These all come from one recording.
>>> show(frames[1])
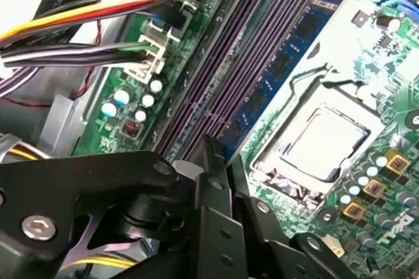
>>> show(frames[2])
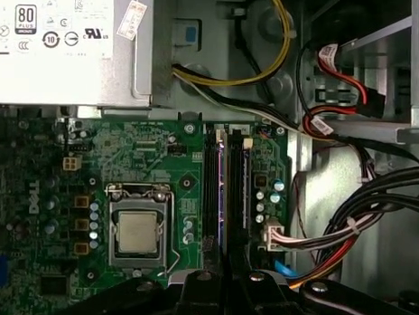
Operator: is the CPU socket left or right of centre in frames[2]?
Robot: left
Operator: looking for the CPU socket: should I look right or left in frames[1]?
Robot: right
